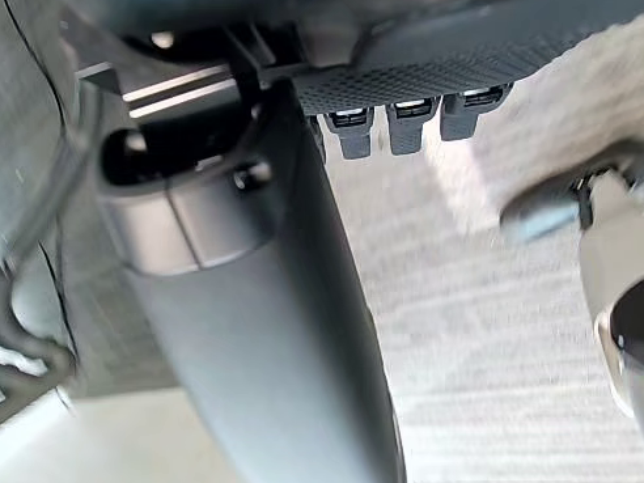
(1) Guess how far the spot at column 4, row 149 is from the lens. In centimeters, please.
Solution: Roughly 95.2 centimeters from the viewpoint.
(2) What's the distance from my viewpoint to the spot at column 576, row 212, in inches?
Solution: Estimated at 21.4 inches.
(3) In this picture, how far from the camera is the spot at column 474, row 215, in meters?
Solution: About 0.638 meters.
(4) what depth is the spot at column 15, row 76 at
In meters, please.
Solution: Around 0.868 meters.
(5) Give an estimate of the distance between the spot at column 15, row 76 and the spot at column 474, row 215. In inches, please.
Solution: I'd say 39.6 inches.
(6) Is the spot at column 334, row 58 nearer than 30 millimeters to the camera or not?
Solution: no
